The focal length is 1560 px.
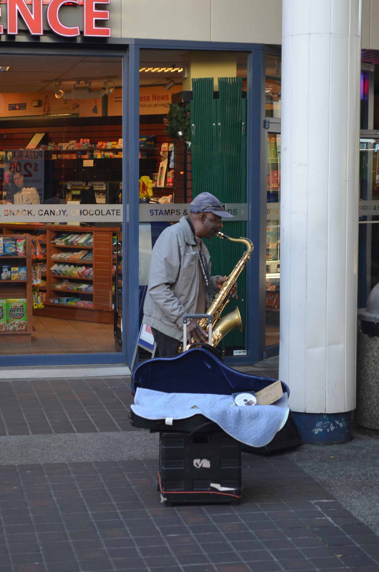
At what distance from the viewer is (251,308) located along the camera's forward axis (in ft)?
55.1

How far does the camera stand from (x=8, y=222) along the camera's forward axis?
1616 cm

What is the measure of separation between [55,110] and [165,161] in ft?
4.14

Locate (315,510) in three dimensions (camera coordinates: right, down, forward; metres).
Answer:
(0.74, 1.33, 9.20)

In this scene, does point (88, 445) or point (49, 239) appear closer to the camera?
point (88, 445)

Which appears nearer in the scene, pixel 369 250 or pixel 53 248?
pixel 53 248

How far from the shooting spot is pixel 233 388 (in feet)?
32.8

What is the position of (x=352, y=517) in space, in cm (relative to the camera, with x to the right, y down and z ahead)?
(94, 134, 902)

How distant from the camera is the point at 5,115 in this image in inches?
629

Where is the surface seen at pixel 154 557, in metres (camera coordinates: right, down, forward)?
(-0.18, 1.38, 7.95)

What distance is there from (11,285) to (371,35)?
15.6 feet

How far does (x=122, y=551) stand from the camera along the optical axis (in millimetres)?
8062

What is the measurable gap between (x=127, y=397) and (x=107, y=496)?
4610 mm

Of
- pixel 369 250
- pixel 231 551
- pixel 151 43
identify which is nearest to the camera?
pixel 231 551

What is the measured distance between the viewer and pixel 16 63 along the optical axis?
51.5 feet

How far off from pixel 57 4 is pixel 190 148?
7.82 ft

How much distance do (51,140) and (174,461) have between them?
7.61 meters

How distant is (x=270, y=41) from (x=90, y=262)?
3280mm

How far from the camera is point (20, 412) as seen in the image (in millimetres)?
13102

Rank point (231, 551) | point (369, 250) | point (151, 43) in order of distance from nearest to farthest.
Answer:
point (231, 551) → point (151, 43) → point (369, 250)

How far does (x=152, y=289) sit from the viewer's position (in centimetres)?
1131

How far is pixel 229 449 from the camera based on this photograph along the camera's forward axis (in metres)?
9.20

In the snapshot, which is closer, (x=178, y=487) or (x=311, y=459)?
(x=178, y=487)
